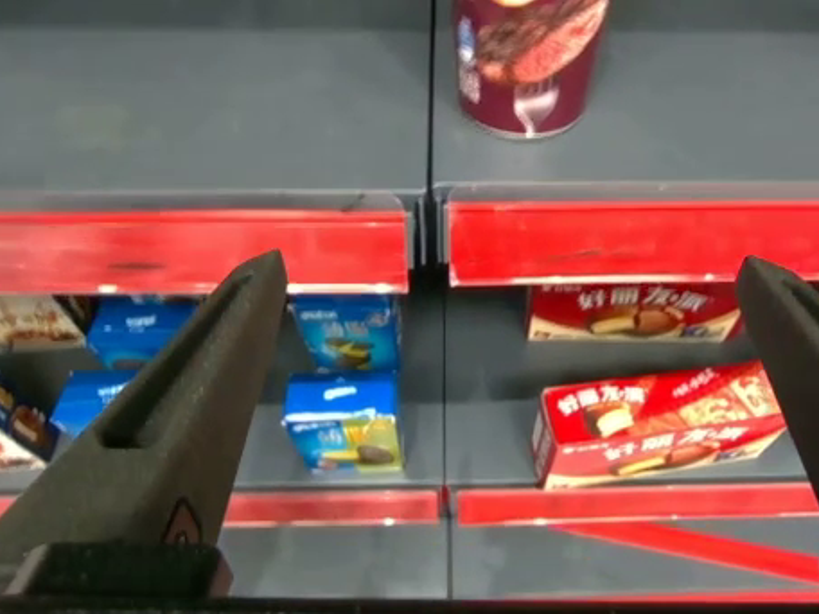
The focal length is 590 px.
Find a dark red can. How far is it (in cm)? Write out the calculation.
Location: (527, 49)
Edges: (457, 52), (595, 52)
Size in the image = 595 - 457 = 138 px
Actual size ≈ 6.8 cm
Depth = focal length · actual size / size in the image = 590 · 6.8 / 138 = 29.1 cm
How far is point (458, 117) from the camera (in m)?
0.322
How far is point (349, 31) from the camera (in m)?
0.366
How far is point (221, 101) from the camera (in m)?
0.321
